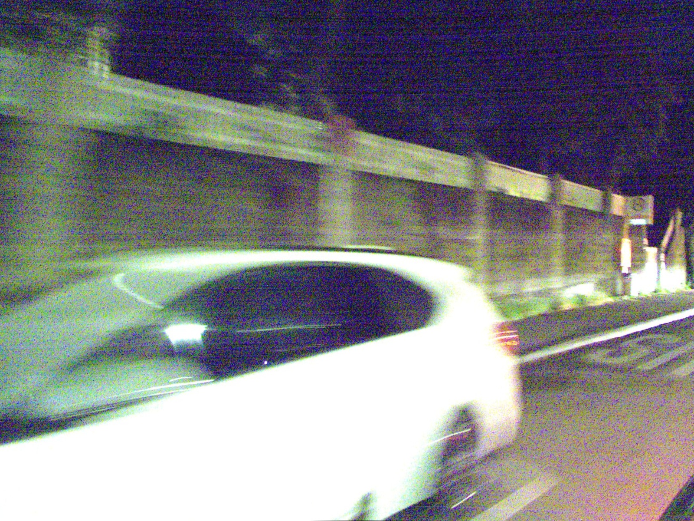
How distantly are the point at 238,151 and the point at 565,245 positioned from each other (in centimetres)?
931

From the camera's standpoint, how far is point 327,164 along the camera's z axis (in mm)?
6790

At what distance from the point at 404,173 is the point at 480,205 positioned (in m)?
2.20

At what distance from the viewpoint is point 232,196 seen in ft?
18.9

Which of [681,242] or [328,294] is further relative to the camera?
[681,242]

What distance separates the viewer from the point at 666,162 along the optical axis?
20.5 meters

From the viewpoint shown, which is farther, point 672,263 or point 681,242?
point 681,242

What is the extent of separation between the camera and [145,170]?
203 inches

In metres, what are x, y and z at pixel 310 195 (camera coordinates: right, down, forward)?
(-0.55, -0.95, 6.49)

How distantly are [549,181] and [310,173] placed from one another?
7.75m

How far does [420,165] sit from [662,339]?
5704 millimetres

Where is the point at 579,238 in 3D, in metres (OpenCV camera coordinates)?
(6.70, -0.61, 12.10)

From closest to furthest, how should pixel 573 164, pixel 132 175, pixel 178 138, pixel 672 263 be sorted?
1. pixel 132 175
2. pixel 178 138
3. pixel 573 164
4. pixel 672 263

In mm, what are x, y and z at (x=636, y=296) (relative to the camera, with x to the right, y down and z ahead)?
(9861, 1195, 14278)

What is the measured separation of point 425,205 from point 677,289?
16255 mm

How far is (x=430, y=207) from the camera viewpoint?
810 centimetres

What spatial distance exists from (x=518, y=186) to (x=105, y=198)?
883 cm

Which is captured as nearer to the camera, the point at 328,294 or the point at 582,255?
the point at 328,294

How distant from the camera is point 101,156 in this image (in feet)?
16.1

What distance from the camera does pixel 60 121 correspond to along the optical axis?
184 inches

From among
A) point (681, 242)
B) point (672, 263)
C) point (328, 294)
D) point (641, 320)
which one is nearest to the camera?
point (328, 294)

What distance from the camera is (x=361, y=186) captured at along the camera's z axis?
7.08 m

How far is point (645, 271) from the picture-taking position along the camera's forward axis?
15.8 meters
